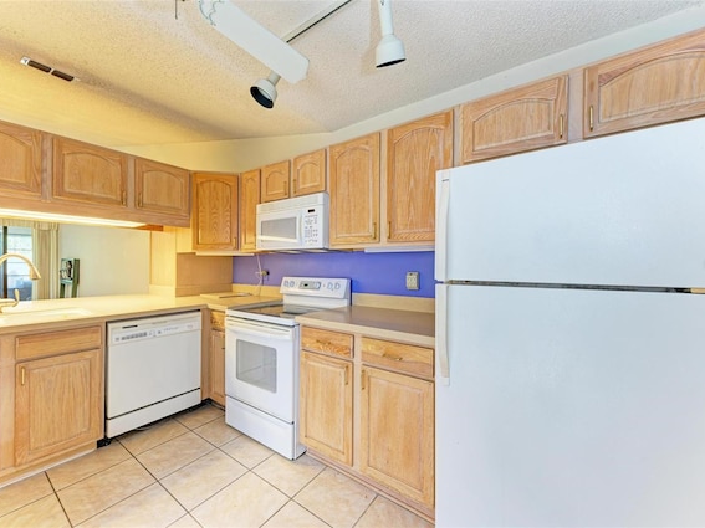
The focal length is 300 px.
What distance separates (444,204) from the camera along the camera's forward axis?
1.20 metres

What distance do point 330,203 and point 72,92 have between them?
1953 mm

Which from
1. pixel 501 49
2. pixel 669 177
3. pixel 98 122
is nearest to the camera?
pixel 669 177

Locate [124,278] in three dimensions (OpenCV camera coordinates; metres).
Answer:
(-2.62, 0.17, 3.44)

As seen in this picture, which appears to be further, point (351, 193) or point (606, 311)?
point (351, 193)

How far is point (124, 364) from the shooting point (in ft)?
6.77

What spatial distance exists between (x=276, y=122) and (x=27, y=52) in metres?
1.47

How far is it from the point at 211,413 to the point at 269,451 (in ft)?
2.56

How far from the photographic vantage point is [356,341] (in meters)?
1.69

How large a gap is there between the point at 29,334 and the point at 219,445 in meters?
1.30

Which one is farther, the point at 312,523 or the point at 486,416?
the point at 312,523

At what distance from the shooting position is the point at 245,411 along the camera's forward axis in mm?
2156

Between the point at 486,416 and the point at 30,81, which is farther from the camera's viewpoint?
the point at 30,81

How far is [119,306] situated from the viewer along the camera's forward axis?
234 cm

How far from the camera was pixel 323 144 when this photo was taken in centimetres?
265

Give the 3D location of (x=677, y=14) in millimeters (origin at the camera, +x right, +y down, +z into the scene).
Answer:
(1446, -1114, 1354)

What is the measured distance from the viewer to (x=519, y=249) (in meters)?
1.05

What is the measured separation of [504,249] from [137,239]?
3751 millimetres

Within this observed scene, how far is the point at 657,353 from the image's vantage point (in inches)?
33.1

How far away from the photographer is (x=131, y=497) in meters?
1.59

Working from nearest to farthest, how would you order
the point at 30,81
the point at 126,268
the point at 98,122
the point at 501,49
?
1. the point at 501,49
2. the point at 30,81
3. the point at 98,122
4. the point at 126,268

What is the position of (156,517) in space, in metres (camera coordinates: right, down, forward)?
(-0.97, 1.25, 1.47)

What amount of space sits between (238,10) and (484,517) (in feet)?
6.98
